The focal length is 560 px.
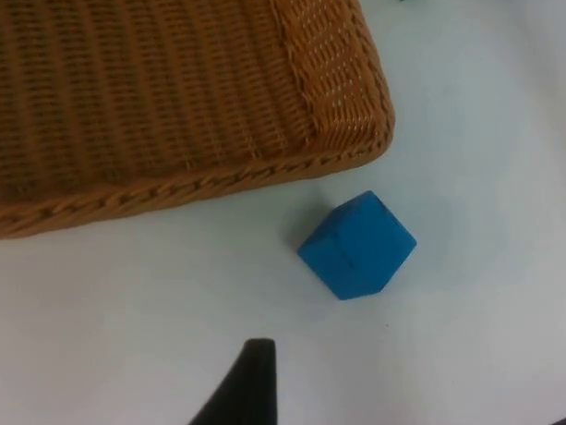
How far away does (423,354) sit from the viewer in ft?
1.36

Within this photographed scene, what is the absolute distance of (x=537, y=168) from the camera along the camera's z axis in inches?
20.38

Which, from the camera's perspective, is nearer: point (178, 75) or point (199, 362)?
point (199, 362)

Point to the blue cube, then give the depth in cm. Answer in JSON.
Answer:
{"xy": [358, 246], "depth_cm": 35.6}

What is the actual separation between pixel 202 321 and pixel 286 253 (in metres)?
0.07

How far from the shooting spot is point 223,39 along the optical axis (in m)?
0.40

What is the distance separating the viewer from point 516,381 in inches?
17.43

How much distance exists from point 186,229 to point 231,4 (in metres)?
0.17

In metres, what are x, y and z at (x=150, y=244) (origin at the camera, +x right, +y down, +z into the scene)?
(-0.082, 0.020, 0.351)

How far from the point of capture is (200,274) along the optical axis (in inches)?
14.15

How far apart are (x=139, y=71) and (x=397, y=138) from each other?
20.7 cm

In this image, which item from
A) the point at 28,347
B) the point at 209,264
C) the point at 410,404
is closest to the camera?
the point at 28,347

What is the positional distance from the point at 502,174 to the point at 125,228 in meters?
0.33

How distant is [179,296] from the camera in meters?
0.35

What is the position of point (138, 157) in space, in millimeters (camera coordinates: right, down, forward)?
(-90, -34, 354)

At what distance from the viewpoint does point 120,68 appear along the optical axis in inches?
14.36

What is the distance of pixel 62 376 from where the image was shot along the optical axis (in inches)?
12.29
